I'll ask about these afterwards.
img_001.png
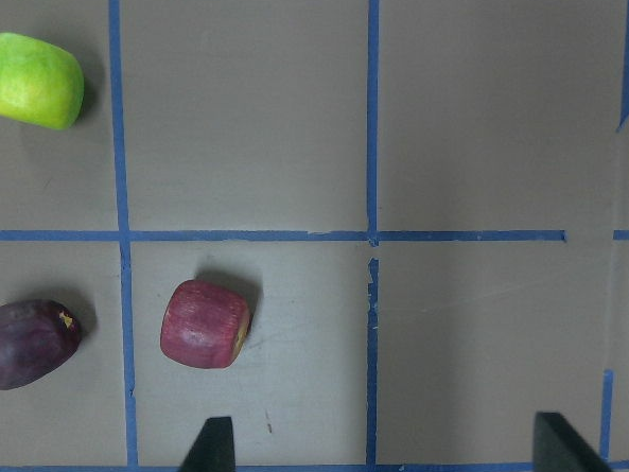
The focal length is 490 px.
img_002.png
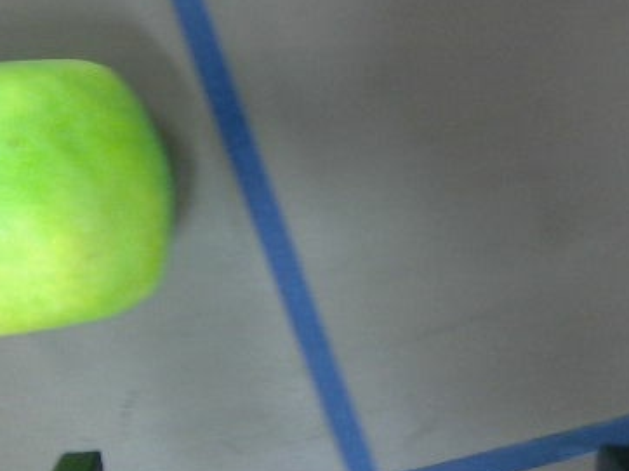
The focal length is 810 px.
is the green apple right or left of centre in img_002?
left
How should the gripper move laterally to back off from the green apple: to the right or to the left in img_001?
right
